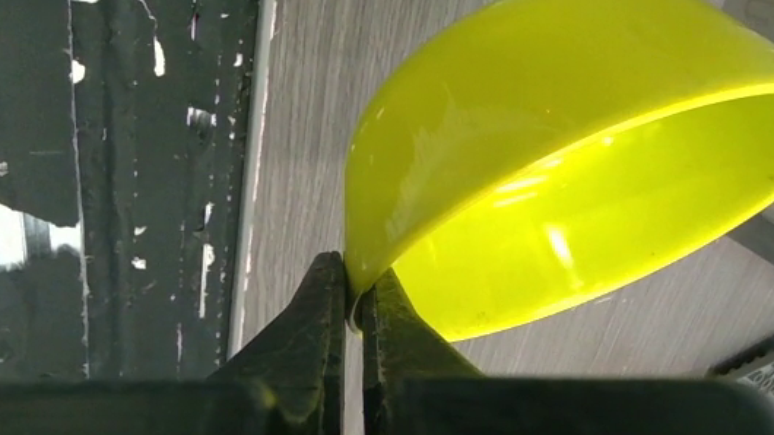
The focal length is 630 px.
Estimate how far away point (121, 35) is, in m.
0.214
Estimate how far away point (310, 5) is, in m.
0.240
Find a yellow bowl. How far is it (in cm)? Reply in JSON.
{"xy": [593, 127], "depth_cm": 9.6}
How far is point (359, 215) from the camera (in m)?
0.124
